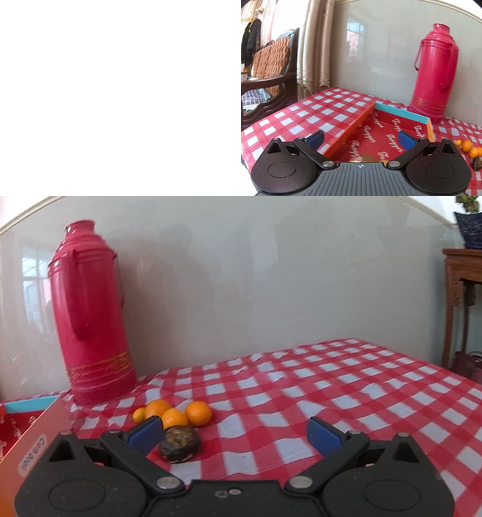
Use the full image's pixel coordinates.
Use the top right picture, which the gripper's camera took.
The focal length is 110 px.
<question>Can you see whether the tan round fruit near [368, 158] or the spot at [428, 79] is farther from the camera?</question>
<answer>spot at [428, 79]</answer>
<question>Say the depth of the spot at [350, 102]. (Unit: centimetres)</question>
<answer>43.6</answer>
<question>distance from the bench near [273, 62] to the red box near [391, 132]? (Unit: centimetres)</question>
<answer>96.7</answer>
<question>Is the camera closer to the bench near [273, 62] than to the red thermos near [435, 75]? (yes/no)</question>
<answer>no</answer>
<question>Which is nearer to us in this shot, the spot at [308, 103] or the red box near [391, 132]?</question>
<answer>red box near [391, 132]</answer>
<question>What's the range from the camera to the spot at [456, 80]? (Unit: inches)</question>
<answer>14.1</answer>
